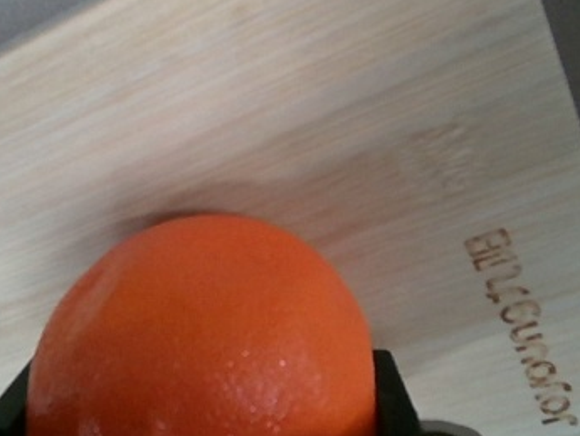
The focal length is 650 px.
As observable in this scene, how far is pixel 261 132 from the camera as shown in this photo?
0.14 meters

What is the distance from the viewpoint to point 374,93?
0.14 metres

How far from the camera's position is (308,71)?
135 millimetres

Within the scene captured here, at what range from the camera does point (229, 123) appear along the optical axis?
0.465 ft

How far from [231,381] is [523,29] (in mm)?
88

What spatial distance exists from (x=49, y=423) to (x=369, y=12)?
0.10 m

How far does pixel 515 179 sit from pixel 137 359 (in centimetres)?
9.0

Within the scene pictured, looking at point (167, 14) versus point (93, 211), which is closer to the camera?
point (167, 14)

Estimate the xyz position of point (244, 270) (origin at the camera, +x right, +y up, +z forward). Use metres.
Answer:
(-0.009, -0.009, 0.122)

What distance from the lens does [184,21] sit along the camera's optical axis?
130mm

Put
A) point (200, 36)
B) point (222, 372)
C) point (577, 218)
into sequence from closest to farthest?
point (222, 372) < point (200, 36) < point (577, 218)

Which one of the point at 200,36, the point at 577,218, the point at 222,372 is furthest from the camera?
the point at 577,218

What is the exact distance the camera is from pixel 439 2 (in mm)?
127

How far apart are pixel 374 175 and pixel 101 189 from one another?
0.06m

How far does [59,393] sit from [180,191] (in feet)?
0.17

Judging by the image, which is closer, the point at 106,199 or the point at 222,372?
the point at 222,372

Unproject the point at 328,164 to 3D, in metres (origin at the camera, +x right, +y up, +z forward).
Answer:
(0.009, 0.012, 0.146)

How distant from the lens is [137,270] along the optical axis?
0.12 metres

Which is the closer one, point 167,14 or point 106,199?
point 167,14

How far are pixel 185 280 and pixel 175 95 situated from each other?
0.04m

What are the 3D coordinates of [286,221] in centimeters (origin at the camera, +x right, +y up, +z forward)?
(-0.1, -0.1, 15.5)

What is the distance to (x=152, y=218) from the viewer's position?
0.15m

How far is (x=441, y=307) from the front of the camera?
0.549 ft
